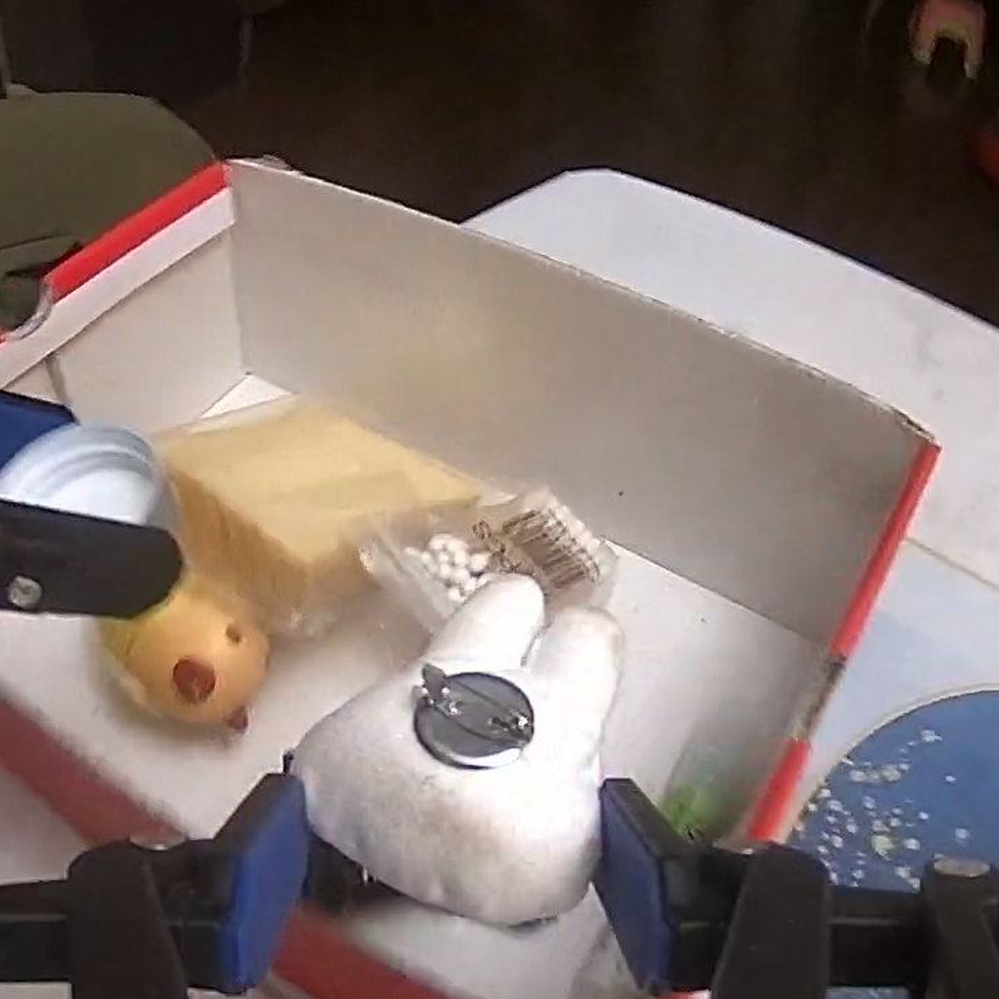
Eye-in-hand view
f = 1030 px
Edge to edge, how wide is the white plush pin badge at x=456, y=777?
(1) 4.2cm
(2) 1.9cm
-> 1
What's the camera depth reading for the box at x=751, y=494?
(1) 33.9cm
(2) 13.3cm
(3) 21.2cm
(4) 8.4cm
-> 1
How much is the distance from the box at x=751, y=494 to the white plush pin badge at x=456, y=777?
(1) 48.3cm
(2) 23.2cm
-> 2
